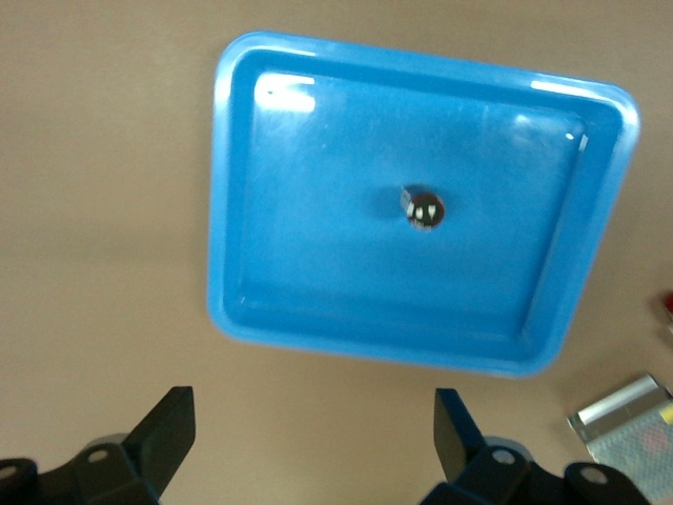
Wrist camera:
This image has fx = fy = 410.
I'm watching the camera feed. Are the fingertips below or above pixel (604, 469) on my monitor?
above

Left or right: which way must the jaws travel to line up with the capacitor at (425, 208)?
right

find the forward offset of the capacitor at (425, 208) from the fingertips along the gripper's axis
16.1 centimeters

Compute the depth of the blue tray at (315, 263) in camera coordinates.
38.9 centimeters

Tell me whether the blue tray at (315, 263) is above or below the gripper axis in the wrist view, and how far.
up 3.6 centimeters

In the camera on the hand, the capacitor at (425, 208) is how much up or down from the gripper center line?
up 8.6 centimeters

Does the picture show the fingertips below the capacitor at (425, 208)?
yes

